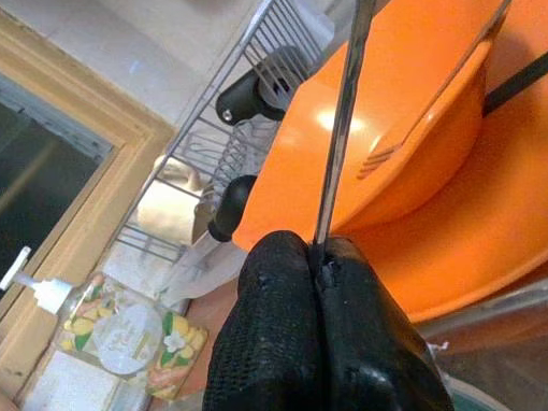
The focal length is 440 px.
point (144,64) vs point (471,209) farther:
point (144,64)
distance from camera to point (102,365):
371 millimeters
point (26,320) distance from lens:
465 millimeters
